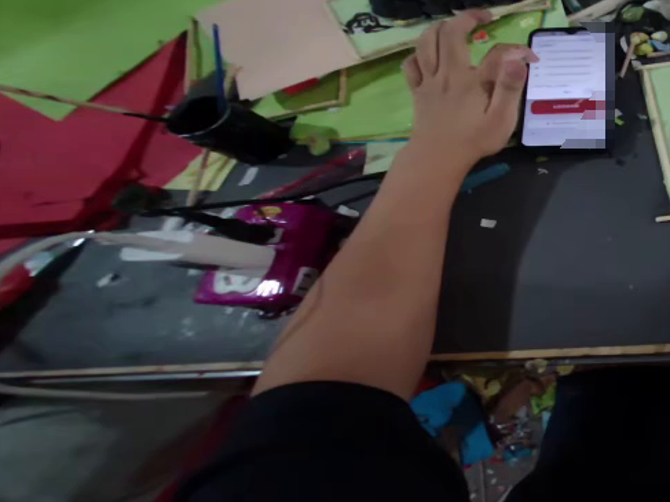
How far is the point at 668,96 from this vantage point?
0.307 m

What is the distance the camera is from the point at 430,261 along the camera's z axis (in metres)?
0.345

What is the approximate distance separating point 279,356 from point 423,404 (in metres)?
0.856

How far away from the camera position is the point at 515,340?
0.320 metres

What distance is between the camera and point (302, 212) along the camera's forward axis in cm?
44.4

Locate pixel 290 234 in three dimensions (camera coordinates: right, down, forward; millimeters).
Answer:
(-32, -17, 433)

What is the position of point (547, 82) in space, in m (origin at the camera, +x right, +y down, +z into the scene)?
(0.137, -0.189, 0.360)

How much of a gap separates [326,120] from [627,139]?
28.2 cm

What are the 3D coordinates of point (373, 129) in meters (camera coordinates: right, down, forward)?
(0.018, -0.143, 0.469)

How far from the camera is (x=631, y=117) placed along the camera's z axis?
0.325 m

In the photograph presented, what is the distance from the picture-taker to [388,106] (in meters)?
0.470

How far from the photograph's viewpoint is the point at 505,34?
0.423m

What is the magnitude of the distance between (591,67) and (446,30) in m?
0.113

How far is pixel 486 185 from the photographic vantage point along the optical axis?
15.13 inches

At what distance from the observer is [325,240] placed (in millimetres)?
444
